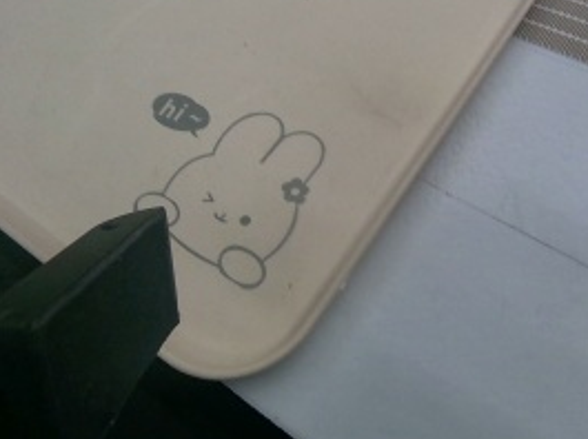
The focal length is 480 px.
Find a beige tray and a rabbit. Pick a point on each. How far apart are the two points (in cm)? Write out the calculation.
Beige tray: pixel (222, 76), depth ≈ 23.7 cm
Rabbit: pixel (234, 196), depth ≈ 20.4 cm
Difference in the image plane ≈ 6.1 cm
Depth difference = 23.7 - 20.4 = 3.3 cm
Distance = √(difference in the image plane² + depth difference²) = √(6.1² + 3.3²) = 6.9 cm
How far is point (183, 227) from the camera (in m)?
0.199
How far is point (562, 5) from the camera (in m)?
0.249
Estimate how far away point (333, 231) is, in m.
0.194
